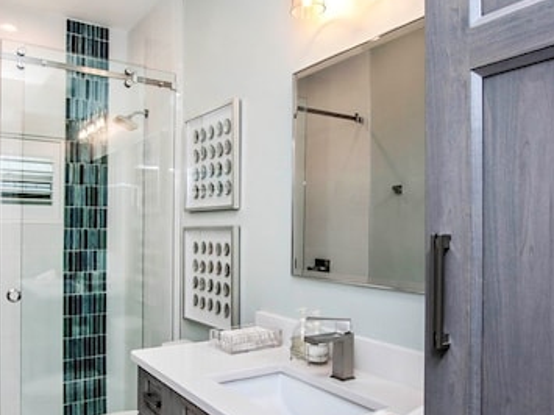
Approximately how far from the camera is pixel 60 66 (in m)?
2.38

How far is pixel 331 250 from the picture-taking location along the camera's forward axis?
1628 mm

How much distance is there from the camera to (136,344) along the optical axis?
2.57 meters

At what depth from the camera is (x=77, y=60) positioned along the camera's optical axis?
2.46 meters

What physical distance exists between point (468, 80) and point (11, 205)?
8.62 feet

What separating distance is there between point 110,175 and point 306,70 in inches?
52.6

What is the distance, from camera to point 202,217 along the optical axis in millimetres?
2338

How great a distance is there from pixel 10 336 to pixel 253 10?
216cm

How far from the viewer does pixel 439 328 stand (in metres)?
0.67

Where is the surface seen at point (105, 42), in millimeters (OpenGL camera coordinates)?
(-1159, 1100, -3183)

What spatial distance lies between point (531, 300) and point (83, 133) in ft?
7.62

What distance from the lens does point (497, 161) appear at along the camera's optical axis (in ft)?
2.09

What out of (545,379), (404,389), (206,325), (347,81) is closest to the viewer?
(545,379)

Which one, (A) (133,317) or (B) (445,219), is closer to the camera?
(B) (445,219)

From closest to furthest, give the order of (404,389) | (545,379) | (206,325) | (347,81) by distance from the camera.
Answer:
(545,379), (404,389), (347,81), (206,325)

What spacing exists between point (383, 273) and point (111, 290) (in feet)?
5.45

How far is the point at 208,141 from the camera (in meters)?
2.28

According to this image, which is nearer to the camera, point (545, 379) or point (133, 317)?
point (545, 379)

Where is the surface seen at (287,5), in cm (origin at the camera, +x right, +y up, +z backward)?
(3, 76, -188)

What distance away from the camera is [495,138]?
64 cm

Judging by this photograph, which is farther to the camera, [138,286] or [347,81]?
[138,286]

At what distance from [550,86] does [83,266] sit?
7.68 ft

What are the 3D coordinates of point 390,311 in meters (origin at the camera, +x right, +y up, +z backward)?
(0.33, -0.31, -1.43)
